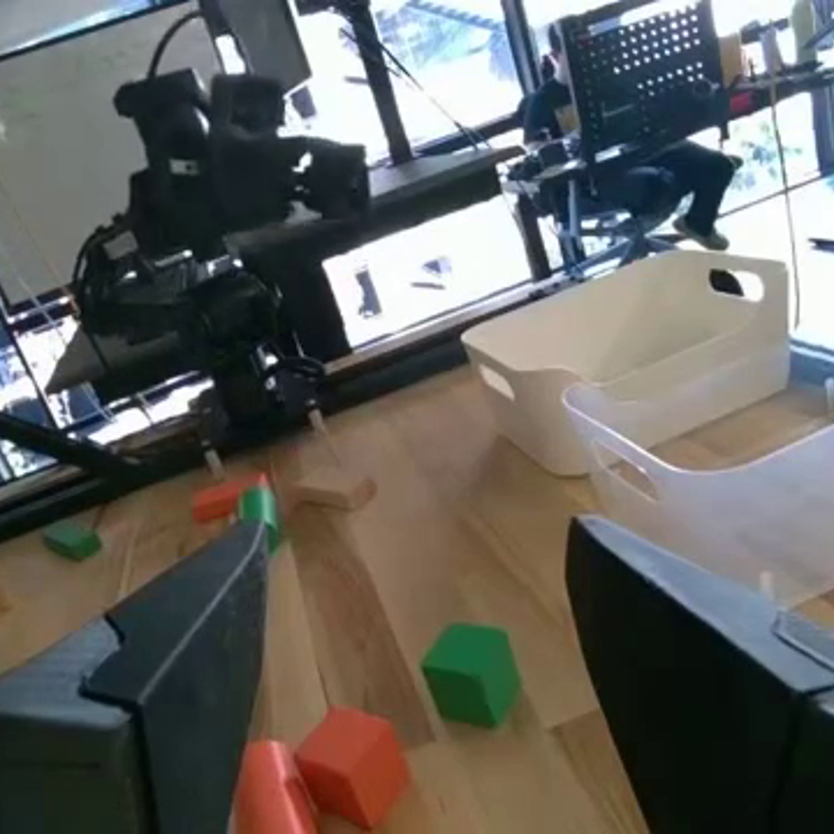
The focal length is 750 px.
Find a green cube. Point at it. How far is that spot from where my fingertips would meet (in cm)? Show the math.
Where the fingertips would meet: at (425, 546), depth ≈ 10.9 cm
Green cube: at (473, 675), depth ≈ 31.5 cm
Ahead = object depth - fingertip depth = 31.5 - 10.9 = 20.6 cm
Right of the fingertips ≈ 4.0 cm
Down from the fingertips ≈ 8.9 cm
Straight-line distance = √(ahead² + right² + down²) = √(20.6² + 4.0² + 8.9²) = 22.8 cm
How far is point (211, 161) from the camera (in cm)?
53.4
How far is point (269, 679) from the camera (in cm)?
40.2
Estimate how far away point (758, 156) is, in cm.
301.7
